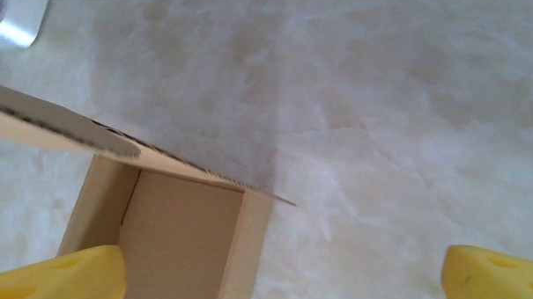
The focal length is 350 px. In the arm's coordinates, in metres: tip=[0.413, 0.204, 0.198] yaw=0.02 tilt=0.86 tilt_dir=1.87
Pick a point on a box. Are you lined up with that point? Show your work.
Box: at (187, 225)
Where the gripper would land if lowered vertically: (358, 263)
Error right in the picture ≈ -0.146 m
Error up in the picture ≈ 0.032 m
Picture right, in the arm's axes = (cos(yaw), sin(yaw)) = (cos(0.02), sin(0.02)) = (1.000, 0.020)
Picture up, in the arm's axes = (-sin(yaw), cos(yaw)) = (-0.020, 1.000)
Move = error right · picture right + error up · picture up = -0.146 · (1.000, 0.020) + 0.032 · (-0.020, 1.000) = (-0.147, 0.029) m
Goal = tip + move = (0.413, 0.204) + (-0.147, 0.029) = (0.266, 0.233) m
Length of the move = √((-0.147)² + 0.029²) = 0.150 m
Lined up (within 0.02 m)? 0.150 ≥ 0.02, so no
